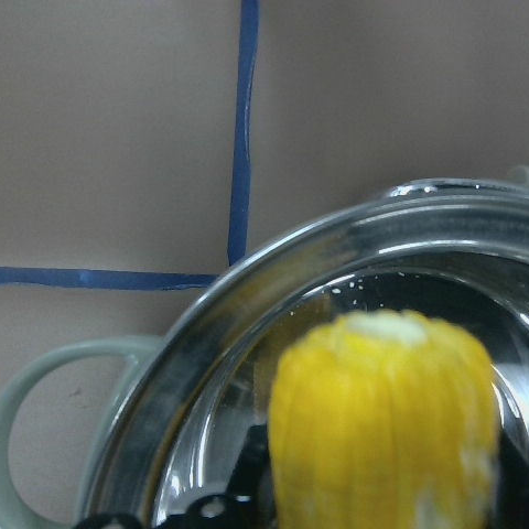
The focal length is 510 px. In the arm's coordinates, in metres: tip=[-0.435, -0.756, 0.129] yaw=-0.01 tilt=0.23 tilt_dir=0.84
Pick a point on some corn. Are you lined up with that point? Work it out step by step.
Corn: pixel (382, 412)
Spot straight below the gripper: (373, 449)
Gap right in the image ≈ -0.003 m
Gap up in the image ≈ 0.018 m
Image right, in the arm's axes = (cos(yaw), sin(yaw)) = (cos(-0.01), sin(-0.01)) = (1.000, -0.010)
Image up, in the arm's axes = (-sin(yaw), cos(yaw)) = (0.010, 1.000)
Move = gap right * image right + gap up * image up = -0.003 * (1.000, -0.010) + 0.018 * (0.010, 1.000) = (-0.003, 0.018) m
New position = tip + move = (-0.435, -0.756) + (-0.003, 0.018) = (-0.438, -0.738) m
Distance to move = sqrt((-0.003)^2 + 0.018^2) = 0.018 m
Lined up (within 0.02 m)? 0.018 < 0.02, so yes
